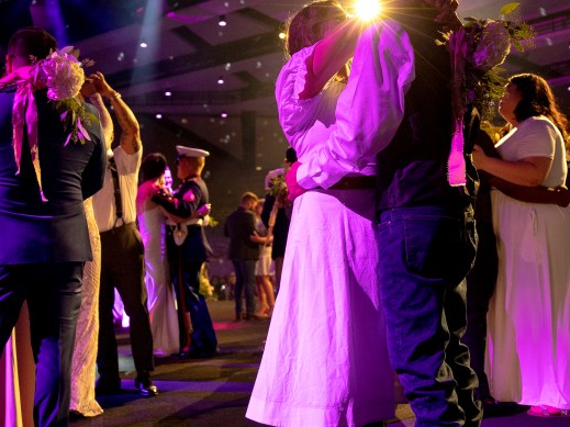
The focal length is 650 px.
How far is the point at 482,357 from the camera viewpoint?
3.57 meters

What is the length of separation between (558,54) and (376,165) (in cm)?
2022

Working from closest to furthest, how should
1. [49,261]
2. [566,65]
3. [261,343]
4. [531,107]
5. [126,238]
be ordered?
1. [49,261]
2. [531,107]
3. [126,238]
4. [261,343]
5. [566,65]

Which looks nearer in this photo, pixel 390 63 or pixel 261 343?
pixel 390 63

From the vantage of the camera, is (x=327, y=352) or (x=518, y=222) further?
(x=518, y=222)

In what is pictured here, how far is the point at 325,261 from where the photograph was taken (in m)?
2.06

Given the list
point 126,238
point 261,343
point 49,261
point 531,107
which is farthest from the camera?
point 261,343

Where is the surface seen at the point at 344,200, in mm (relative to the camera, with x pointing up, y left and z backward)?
(42, -189, -2094)

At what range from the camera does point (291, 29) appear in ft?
7.36

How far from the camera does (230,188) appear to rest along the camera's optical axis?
2492 cm

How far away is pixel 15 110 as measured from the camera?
2551 millimetres

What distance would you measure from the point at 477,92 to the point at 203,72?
2026cm

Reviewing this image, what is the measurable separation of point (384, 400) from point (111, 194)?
8.65 feet

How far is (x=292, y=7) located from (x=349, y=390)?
1656 centimetres

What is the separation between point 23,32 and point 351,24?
5.07 ft

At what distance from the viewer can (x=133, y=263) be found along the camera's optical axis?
13.7 ft

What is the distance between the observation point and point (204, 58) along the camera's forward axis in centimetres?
2065

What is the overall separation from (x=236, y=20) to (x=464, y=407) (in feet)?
58.5

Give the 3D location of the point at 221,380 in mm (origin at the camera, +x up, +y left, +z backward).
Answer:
(-1235, 471, -4793)

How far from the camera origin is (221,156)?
2592 cm

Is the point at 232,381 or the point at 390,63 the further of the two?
the point at 232,381

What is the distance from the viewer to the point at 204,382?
4.72m

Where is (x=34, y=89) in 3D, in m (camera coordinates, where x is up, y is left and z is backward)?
(0.50, 1.02, -2.63)
